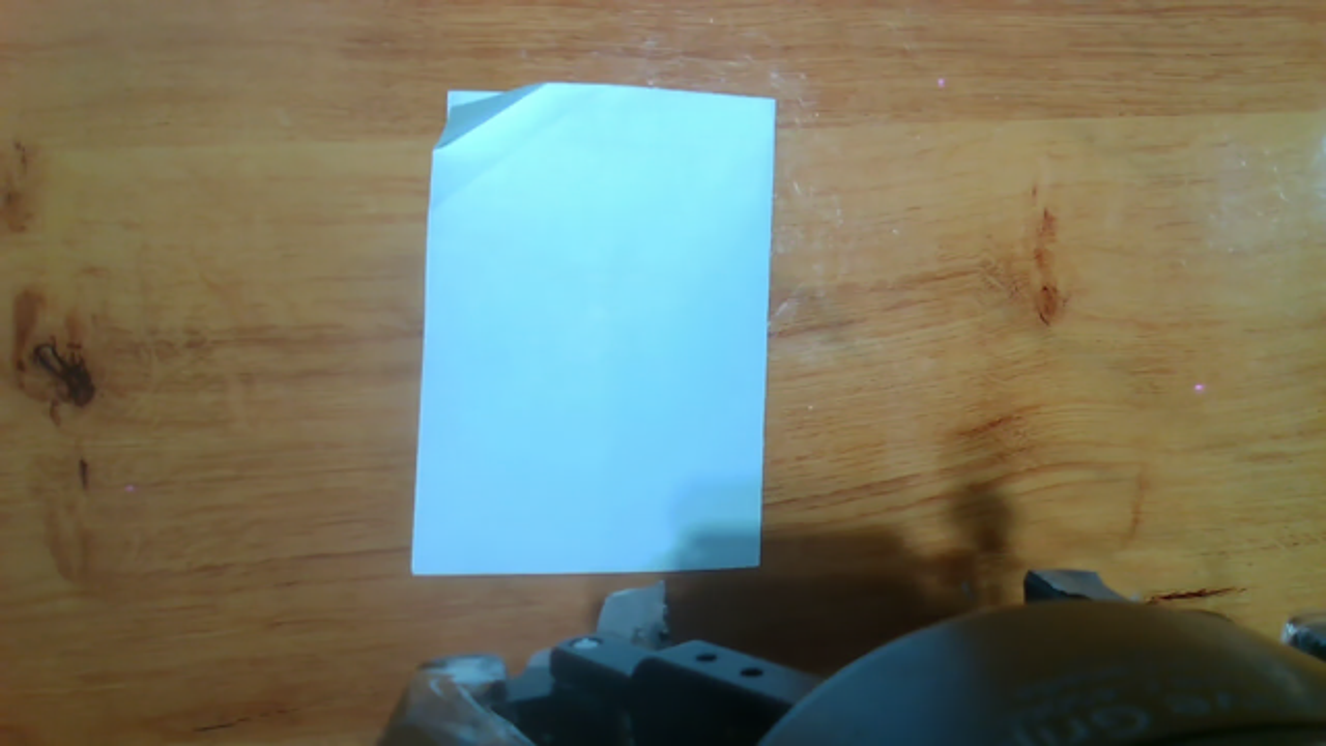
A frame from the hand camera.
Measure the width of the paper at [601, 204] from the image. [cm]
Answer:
15.3 centimetres
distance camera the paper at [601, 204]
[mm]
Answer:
422 millimetres
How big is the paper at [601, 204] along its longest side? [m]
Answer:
0.218 metres
